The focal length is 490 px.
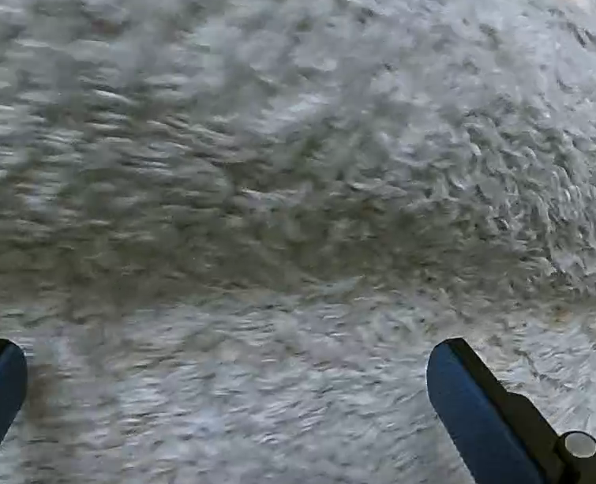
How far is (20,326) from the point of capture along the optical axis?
10.8 cm

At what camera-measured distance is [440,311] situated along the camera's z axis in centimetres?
15.5

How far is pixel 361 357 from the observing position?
14.5cm

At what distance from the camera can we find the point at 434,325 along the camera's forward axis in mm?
154
